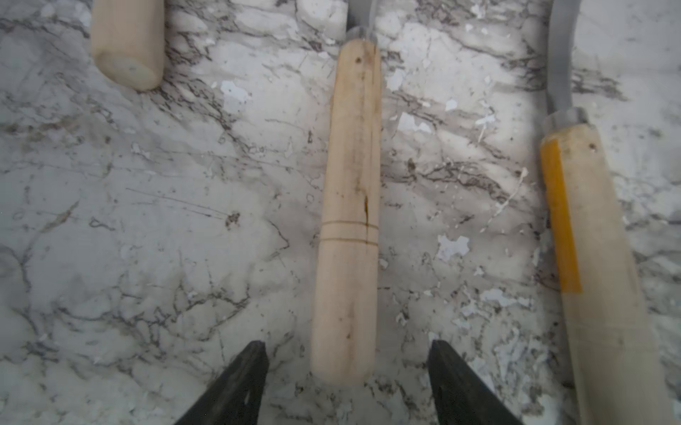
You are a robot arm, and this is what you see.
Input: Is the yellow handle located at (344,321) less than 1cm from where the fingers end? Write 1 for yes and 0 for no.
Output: 0
